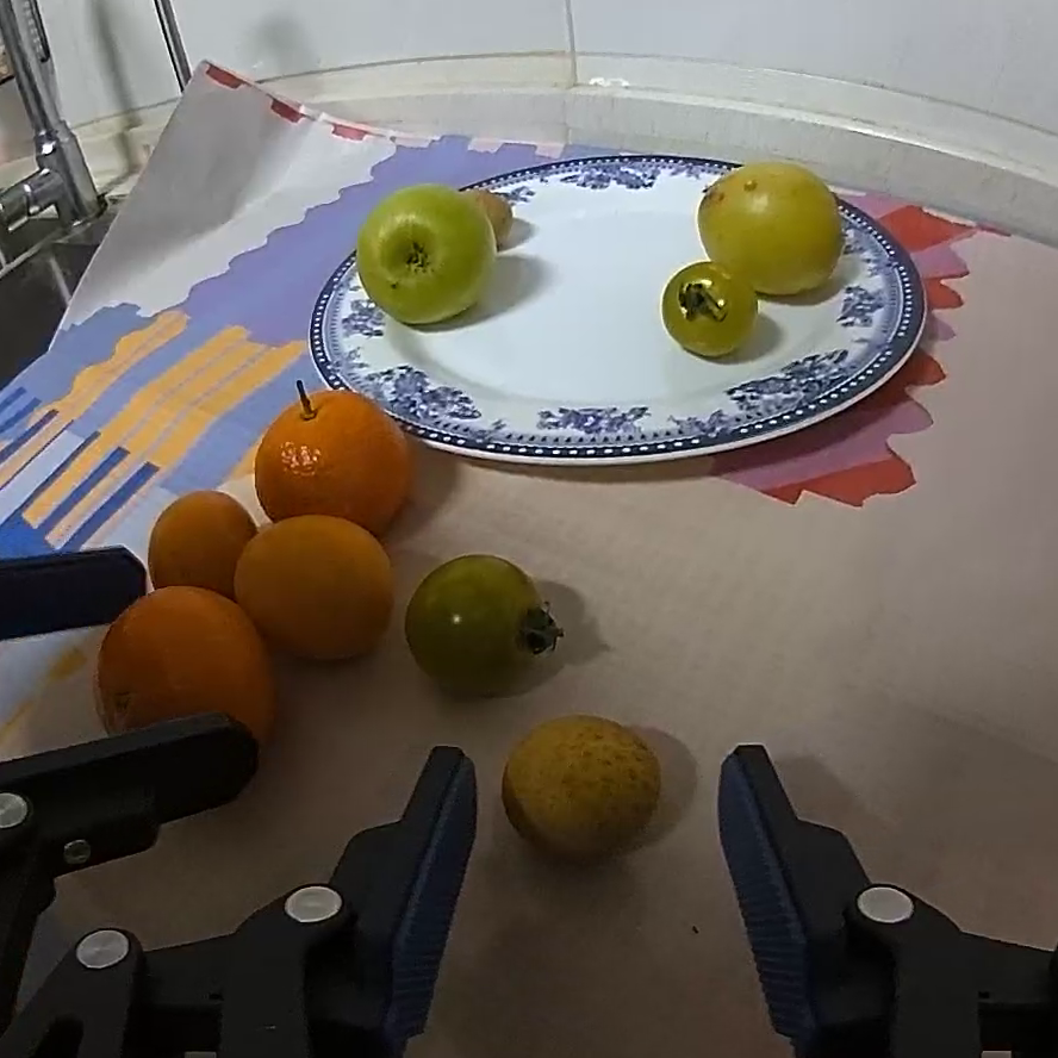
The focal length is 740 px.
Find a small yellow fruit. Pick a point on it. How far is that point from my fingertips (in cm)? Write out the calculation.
Where the fingertips would meet: pixel (603, 769), depth ≈ 12.9 cm
Small yellow fruit: pixel (582, 785), depth ≈ 11.8 cm
Forward = object depth - fingertip depth = 11.8 - 12.9 = -1.1 cm
Right of the fingertips ≈ -0.4 cm
Down from the fingertips ≈ 0.0 cm
Total distance = √(forward² + right² + down²) = √((-1.1)² + (-0.4)² + 0.0²) = 1.2 cm
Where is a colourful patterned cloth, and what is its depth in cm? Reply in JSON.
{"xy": [1004, 583], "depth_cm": 16.2}
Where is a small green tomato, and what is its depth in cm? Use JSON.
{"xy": [709, 309], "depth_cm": 20.3}
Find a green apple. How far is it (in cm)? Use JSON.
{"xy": [427, 251], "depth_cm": 21.9}
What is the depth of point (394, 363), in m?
0.22
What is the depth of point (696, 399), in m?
0.20
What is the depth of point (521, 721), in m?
0.15
